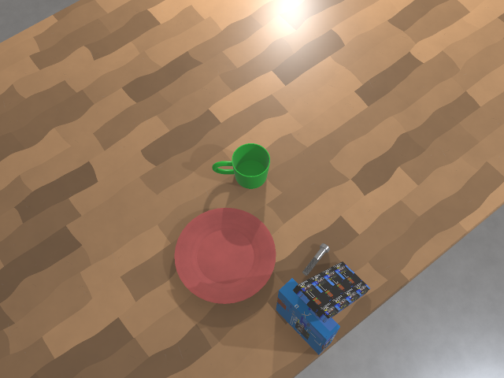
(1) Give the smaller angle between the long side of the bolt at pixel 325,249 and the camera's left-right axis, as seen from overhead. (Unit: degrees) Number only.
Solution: 52
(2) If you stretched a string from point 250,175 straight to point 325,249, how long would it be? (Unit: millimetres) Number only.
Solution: 215
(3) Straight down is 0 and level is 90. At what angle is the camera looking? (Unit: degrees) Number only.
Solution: 26
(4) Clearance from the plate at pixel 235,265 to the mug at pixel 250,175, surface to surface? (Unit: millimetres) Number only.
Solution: 53
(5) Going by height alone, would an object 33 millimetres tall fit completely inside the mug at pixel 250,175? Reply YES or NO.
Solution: YES.
